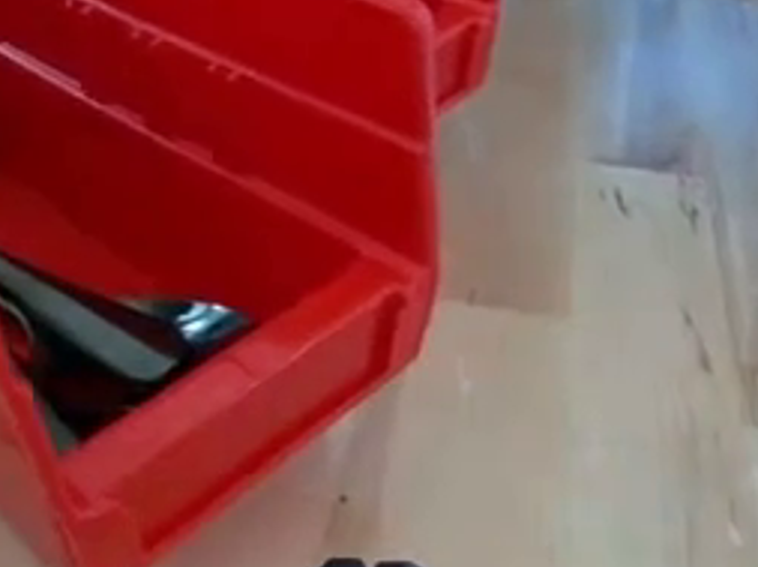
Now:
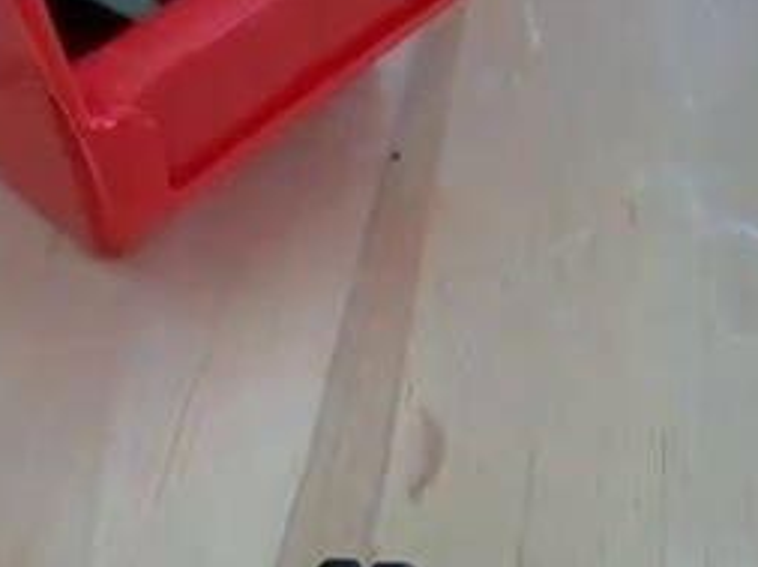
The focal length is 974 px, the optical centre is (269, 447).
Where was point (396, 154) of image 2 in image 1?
[344, 497]
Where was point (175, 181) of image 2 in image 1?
[147, 544]
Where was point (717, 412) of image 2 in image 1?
out of view
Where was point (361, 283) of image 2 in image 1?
out of view
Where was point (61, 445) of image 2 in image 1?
out of view
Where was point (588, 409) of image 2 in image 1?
out of view
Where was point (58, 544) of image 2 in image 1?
out of view
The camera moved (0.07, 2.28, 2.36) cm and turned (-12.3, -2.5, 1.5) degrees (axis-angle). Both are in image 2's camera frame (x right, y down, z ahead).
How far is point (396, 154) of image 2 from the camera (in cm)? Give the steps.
Match in image 1: (344, 497)
Lens distortion: small
With the camera's turn undone = (344, 497) rotated by (12.3, 2.5, -1.5) degrees = (387, 284)
Parallax in y = 284 − 154 = 130 px
Pixels from centre = 284 − 447 = -163 px
Depth = (focal length × move down − pixels from centre × move ahead) ÷ parallax = (974 × 2.28 − (-163) × 2.36) ÷ 130 = (2220.72 − (-384.68)) ÷ 130 = 2605.4 ÷ 130 = 20.0 cm
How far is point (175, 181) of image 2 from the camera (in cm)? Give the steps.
Match in image 1: (147, 544)
Lens distortion: small
With the camera's turn undone = (147, 544) rotated by (12.3, 2.5, -1.5) degrees = (190, 337)
Parallax in y = 337 − 181 = 156 px
Pixels from centre = 337 − 447 = -110 px
Depth = (focal length × move down − pixels from centre × move ahead) ÷ parallax = (974 × 2.28 − (-110) × 2.36) ÷ 156 = (2220.72 − (-259.6)) ÷ 156 = 2480.32 ÷ 156 = 15.9 cm
